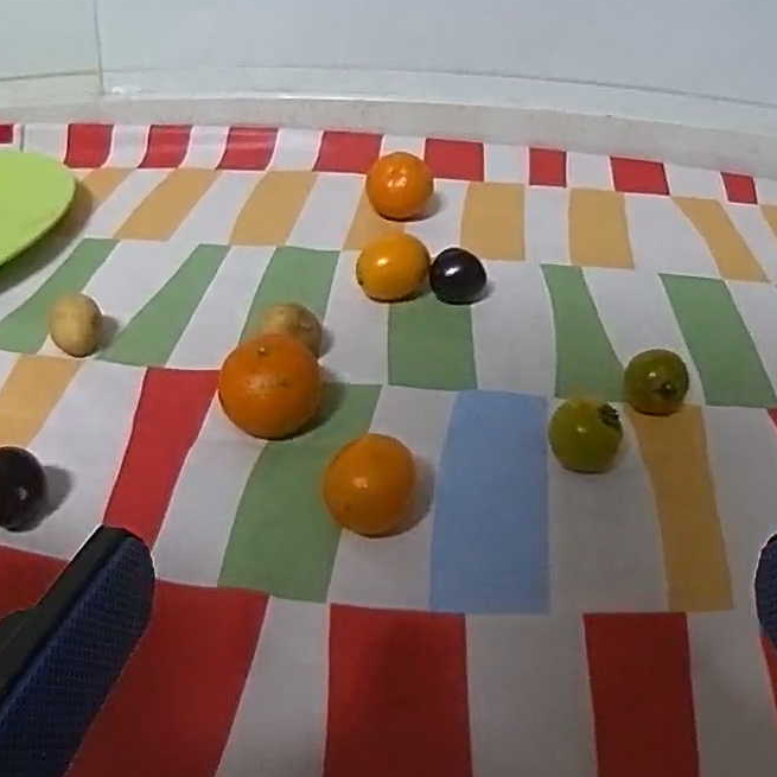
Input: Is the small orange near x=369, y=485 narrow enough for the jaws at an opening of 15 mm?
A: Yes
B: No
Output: B
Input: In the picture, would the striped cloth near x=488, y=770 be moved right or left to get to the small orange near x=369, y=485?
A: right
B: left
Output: B
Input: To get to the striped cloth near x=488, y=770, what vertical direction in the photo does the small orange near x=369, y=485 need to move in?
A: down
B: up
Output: A
